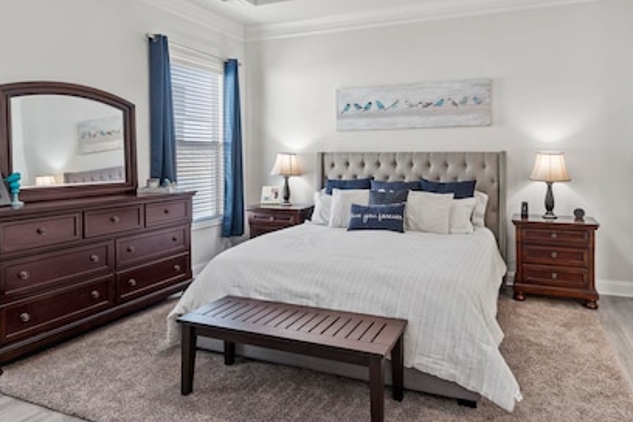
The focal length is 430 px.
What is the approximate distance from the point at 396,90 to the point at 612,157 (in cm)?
223

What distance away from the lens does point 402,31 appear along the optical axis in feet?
14.6

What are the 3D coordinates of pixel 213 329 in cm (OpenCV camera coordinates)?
(-51, 60, 239)

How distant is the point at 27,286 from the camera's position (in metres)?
3.09

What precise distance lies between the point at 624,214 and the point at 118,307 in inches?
173

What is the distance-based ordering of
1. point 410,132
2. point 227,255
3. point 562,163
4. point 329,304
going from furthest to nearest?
point 410,132
point 562,163
point 227,255
point 329,304

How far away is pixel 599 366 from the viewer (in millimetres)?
2528

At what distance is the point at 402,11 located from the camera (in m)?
4.36

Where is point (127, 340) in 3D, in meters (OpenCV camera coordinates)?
(-1.29, 0.89, 3.37)

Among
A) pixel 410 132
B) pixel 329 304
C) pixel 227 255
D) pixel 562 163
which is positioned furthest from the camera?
pixel 410 132

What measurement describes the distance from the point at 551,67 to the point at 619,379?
282 cm

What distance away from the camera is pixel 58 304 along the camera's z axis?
3267mm

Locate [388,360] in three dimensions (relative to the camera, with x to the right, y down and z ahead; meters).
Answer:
(0.42, 0.82, 2.43)

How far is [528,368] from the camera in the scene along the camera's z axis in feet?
8.45

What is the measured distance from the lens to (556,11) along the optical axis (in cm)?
372

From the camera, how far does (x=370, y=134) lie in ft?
15.5

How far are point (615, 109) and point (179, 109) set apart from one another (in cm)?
437

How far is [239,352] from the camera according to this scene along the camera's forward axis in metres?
2.99

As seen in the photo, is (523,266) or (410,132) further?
(410,132)

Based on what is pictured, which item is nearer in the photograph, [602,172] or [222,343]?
[222,343]

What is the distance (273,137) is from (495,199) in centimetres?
277

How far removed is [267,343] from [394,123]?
3021 millimetres
